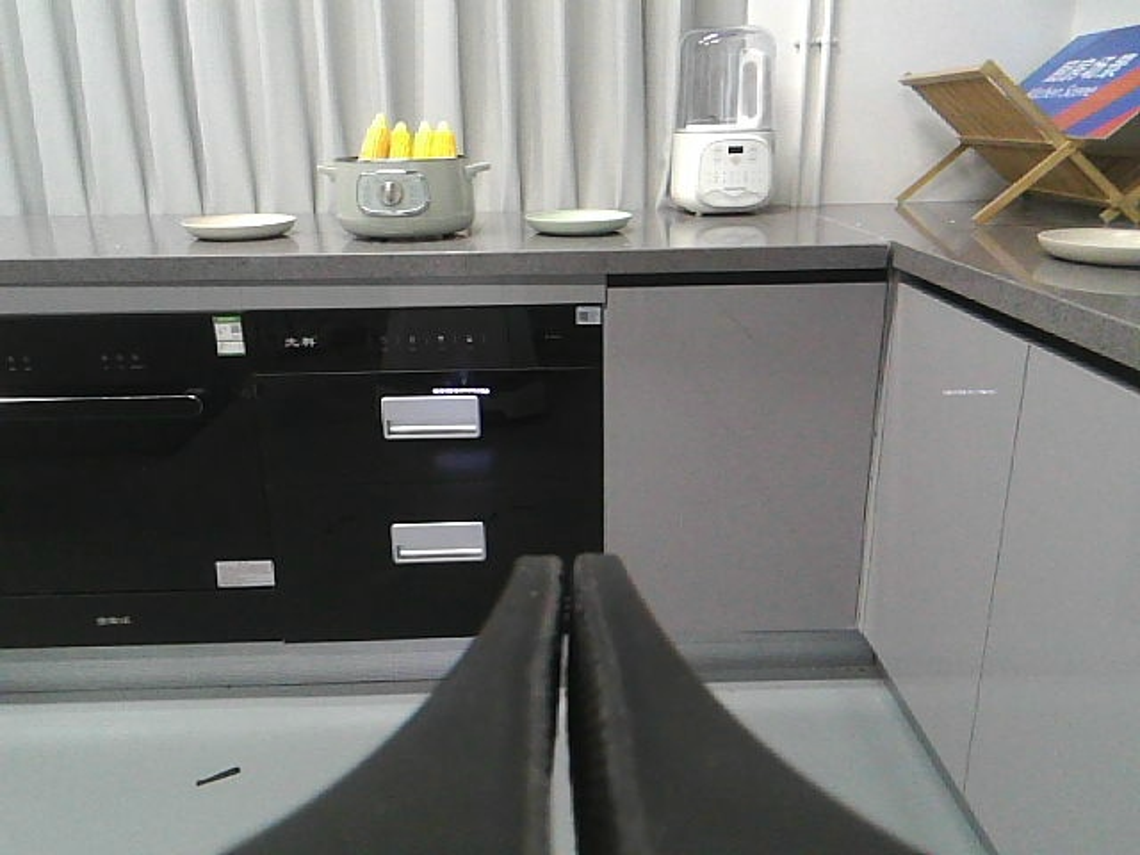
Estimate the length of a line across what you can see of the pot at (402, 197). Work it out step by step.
Physical span ≈ 23.1 cm
Edge pixels: (337, 198), (473, 196)
Span in pixels = √((473 − 337)² + (198 − 196)²) = 136 px
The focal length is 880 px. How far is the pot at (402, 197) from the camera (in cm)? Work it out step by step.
Depth = focal length × physical span ÷ span in pixels = 880 × 23.1 ÷ 136 = 149.5 cm
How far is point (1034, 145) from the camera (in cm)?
155.7
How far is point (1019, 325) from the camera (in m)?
1.083
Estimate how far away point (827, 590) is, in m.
1.634
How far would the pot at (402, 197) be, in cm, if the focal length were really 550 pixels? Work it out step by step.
Depth = focal length × physical span ÷ span in pixels = 550 × 23.1 ÷ 136 = 93.4 cm
